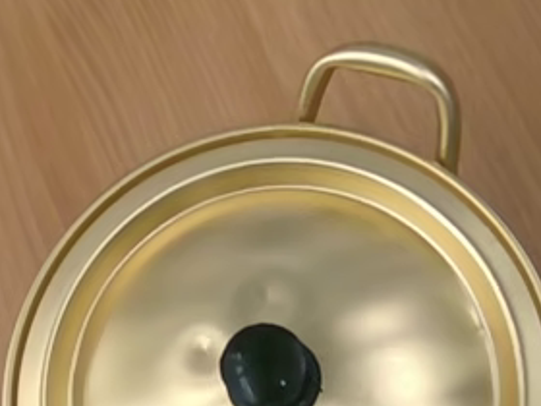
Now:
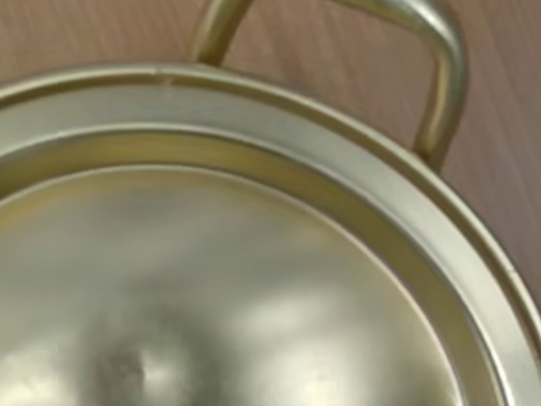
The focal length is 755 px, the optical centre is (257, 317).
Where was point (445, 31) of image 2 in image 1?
[442, 87]
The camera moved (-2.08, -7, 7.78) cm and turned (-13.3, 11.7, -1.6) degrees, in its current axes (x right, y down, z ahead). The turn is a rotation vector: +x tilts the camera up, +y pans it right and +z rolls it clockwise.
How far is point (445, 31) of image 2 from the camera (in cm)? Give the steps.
In image 1: (442, 87)
Lens distortion: small
With the camera's turn undone = (442, 87) rotated by (13.3, -11.7, 1.6) degrees = (304, -109)
Shift in x = 304 − 445 = -141 px
Pixels from centre = 304 − 257 = 47 px
Depth = (focal length × move right − pixels from centre × move ahead) / shift = (755 × (-2.08) − 47 × 7.78) / (-141) = (-1570.4 − 365.66) / (-141) = -1936.06 / (-141) = 13.7 cm
